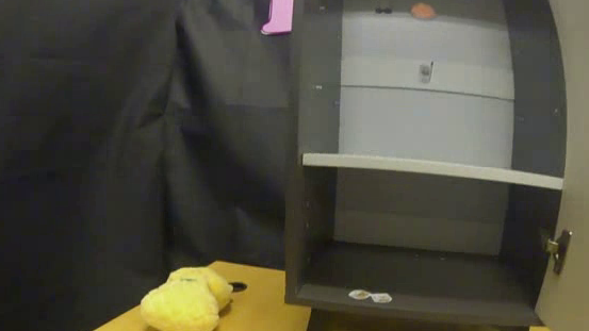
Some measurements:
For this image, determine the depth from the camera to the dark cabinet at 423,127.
65.1 centimeters
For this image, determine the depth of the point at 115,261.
84.8 centimeters
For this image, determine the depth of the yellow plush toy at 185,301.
43.5 centimeters
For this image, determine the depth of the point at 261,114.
94.6 centimeters
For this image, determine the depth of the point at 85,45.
80.1 centimeters
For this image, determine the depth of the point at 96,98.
84.5 centimeters
